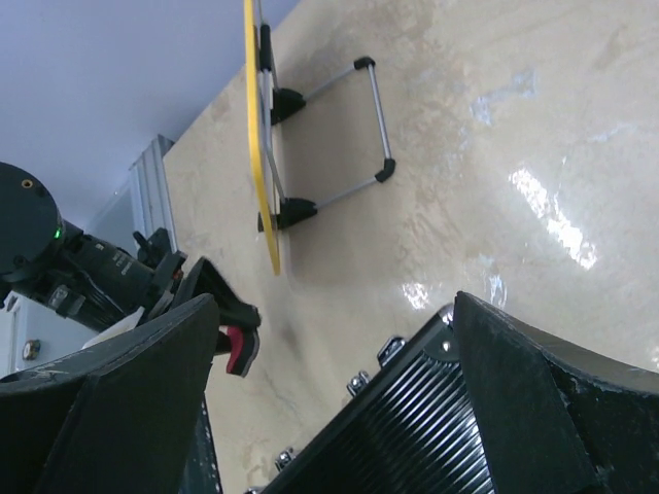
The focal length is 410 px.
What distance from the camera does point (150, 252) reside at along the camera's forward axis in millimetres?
597

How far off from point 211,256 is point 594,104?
0.44m

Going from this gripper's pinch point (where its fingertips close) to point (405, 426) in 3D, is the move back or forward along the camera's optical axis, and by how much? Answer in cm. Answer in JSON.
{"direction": "forward", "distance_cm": 10.9}

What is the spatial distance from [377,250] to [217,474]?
29.3cm

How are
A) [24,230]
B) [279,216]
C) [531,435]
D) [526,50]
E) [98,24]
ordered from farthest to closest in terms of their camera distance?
[98,24], [279,216], [526,50], [24,230], [531,435]

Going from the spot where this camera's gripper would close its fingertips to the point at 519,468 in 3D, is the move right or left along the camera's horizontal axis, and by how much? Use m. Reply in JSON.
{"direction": "right", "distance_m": 0.042}

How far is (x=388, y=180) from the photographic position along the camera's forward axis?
0.39 meters

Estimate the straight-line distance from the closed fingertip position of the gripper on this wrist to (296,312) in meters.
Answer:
0.28

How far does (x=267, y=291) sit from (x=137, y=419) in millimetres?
365

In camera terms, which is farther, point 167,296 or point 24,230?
point 167,296

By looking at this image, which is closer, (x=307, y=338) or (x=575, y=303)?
(x=575, y=303)

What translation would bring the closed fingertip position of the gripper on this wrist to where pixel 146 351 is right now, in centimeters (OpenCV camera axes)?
(-4.2, 0.4, -5.9)

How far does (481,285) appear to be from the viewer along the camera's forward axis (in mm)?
312

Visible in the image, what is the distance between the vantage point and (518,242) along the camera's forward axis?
0.30 meters

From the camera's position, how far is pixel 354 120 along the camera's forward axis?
0.44 meters

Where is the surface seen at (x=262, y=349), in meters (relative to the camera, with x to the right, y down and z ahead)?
(-0.081, 0.103, 0.435)

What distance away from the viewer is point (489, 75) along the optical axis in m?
0.35

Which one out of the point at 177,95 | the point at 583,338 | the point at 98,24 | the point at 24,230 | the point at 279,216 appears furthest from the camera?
the point at 177,95

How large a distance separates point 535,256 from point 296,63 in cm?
39.5

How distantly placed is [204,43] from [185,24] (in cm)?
3.7

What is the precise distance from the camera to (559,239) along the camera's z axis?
0.940 ft

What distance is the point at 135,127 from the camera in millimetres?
673

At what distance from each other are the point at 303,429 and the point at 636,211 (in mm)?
320

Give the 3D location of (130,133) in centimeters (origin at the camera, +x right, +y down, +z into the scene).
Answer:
(-35.1, -20.3, 67.9)

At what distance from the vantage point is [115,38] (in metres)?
0.55

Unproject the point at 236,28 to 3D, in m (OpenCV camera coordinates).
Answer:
(-0.150, -0.334, 0.595)
